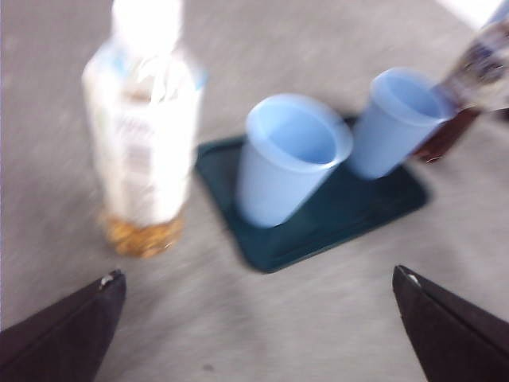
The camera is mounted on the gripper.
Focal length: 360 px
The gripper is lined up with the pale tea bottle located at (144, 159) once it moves 68 millimetres left and 15 millimetres up.
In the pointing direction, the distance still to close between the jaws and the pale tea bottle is 97 millimetres.
